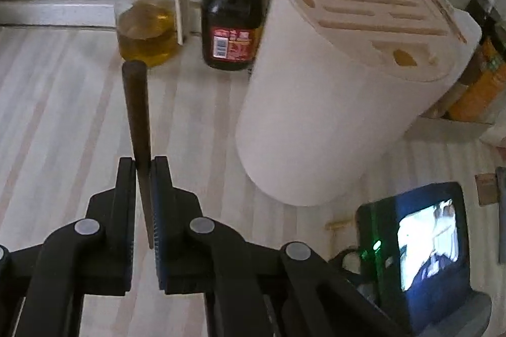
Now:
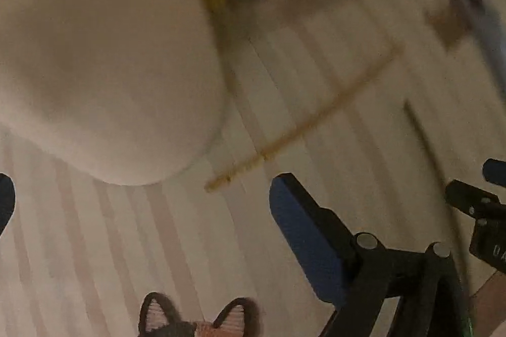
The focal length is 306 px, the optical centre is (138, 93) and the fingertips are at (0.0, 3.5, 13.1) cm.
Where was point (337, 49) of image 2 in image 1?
[423, 168]
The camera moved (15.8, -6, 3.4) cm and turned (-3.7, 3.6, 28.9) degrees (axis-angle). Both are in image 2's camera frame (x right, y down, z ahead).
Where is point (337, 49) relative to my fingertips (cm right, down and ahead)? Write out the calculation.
Same point in image 1: (423, 168)
Lens distortion: too large to triangulate
Depth ≈ 23.7 cm
Right of the camera ≈ 18.4 cm
Down from the camera ≈ -4.1 cm
Offset = (right, down, depth) − fingertips = (18.4, -4.1, 23.7) − (0.0, 3.5, 13.1) = (18.4, -7.6, 10.6) cm
Would the fingertips close on that exact spot? no
